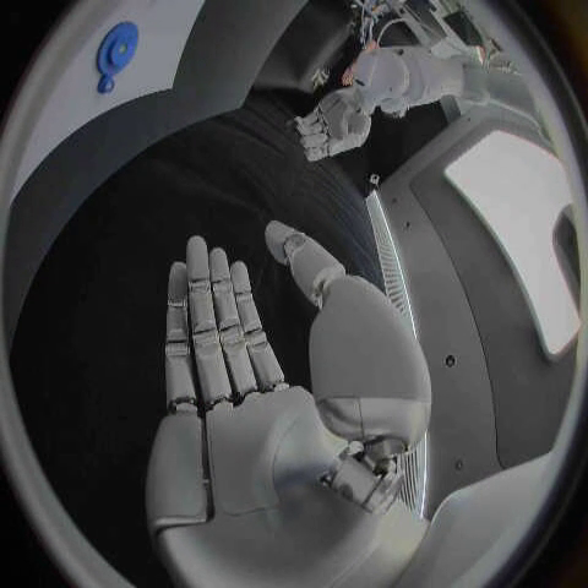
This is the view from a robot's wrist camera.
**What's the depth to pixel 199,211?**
Around 602 mm.

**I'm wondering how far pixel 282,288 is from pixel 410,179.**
About 2366 mm, straight-line.

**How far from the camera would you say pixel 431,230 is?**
That's 1400 mm.

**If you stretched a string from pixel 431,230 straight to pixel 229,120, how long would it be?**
~2148 mm

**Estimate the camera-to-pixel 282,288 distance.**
It's about 784 mm away.

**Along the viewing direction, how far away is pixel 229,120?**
That's 899 mm.

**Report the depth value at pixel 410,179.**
About 1740 mm from the camera.

